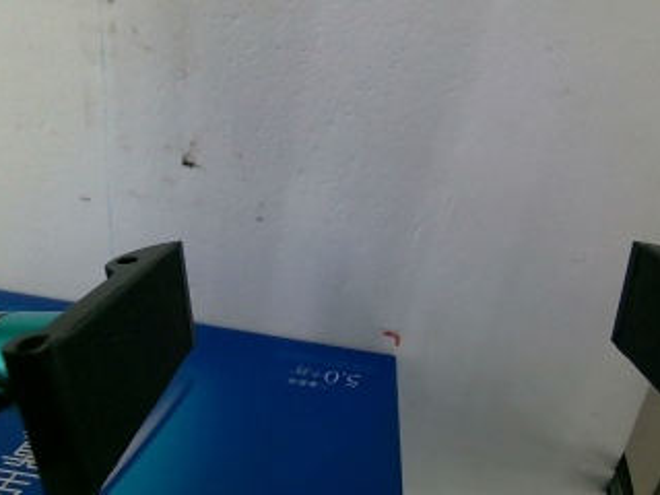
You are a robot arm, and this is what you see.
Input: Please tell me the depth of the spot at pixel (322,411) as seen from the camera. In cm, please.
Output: 19.4
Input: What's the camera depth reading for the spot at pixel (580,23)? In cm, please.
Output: 18.2
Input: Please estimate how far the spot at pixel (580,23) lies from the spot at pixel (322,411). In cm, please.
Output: 20.0
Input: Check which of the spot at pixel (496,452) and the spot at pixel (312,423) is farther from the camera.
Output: spot at pixel (496,452)
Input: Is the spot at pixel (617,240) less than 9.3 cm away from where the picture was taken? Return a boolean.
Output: false
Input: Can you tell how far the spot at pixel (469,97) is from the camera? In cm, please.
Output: 19.6
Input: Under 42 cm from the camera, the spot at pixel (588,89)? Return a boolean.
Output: true
